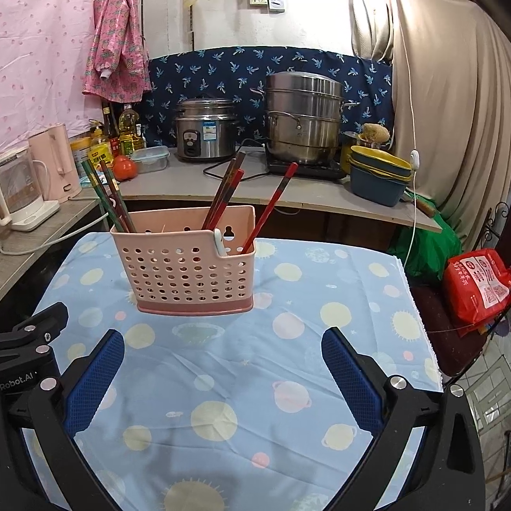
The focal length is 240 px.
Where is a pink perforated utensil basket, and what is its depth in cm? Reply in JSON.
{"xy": [176, 270], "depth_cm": 31.6}
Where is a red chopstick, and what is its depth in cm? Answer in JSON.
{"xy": [239, 173], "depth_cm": 23.4}
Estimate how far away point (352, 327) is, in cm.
32.6
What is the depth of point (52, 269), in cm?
59.9
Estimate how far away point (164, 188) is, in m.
0.70
